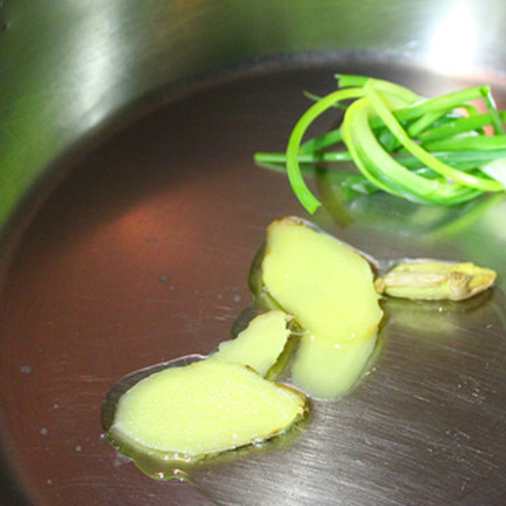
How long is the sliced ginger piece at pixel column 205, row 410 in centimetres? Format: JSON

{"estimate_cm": 4.9}

